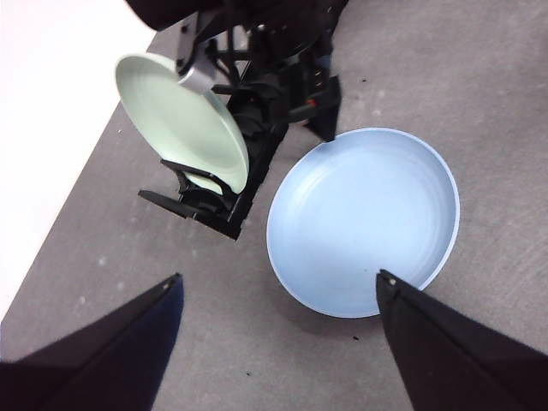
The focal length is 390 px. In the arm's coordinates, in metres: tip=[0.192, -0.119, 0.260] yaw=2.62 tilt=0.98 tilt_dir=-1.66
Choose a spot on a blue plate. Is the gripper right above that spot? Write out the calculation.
Blue plate: at (366, 205)
Going straight down, the gripper lands at: (446, 362)
Error right in the picture ≈ -0.045 m
Error up in the picture ≈ 0.153 m
Picture right, in the arm's axes = (cos(yaw), sin(yaw)) = (cos(2.62), sin(2.62)) = (-0.867, 0.498)
Picture up, in the arm's axes = (-sin(yaw), cos(yaw)) = (-0.498, -0.867)
Move = error right * picture right + error up * picture up = -0.045 * (-0.867, 0.498) + 0.153 * (-0.498, -0.867) = (-0.037, -0.155) m
Goal = tip + move = (0.192, -0.119) + (-0.037, -0.155) = (0.155, -0.274) m
Distance to move = sqrt((-0.037)^2 + (-0.155)^2) = 0.159 m
Lined up (within 0.02 m)? 0.159 >= 0.02, so no
